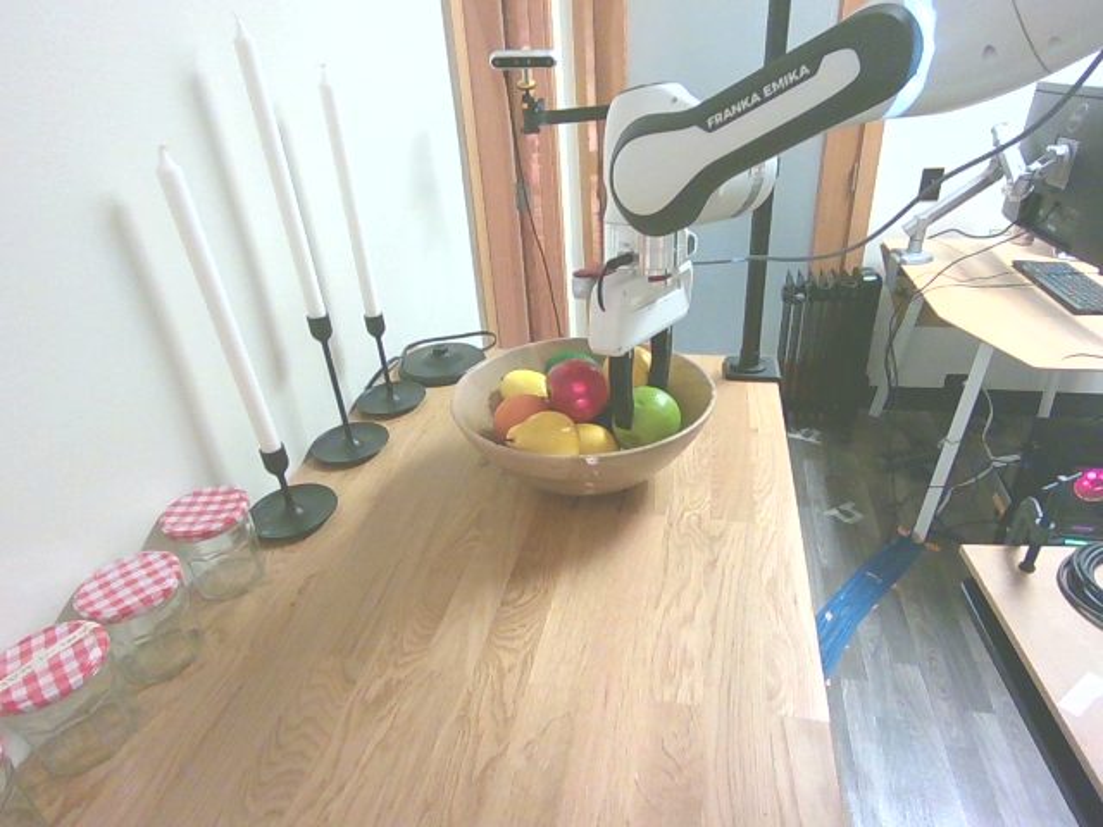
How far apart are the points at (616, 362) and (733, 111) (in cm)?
28.9
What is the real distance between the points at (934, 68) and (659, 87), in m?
0.258
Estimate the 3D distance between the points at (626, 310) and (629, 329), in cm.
2.3
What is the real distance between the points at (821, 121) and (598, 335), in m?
0.280
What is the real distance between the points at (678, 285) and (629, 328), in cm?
13.5
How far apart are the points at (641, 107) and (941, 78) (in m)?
0.268
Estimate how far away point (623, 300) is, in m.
0.674
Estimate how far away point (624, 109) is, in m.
0.656
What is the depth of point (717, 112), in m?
0.517
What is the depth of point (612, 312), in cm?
67.3
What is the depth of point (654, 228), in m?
0.585
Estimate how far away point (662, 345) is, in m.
0.809
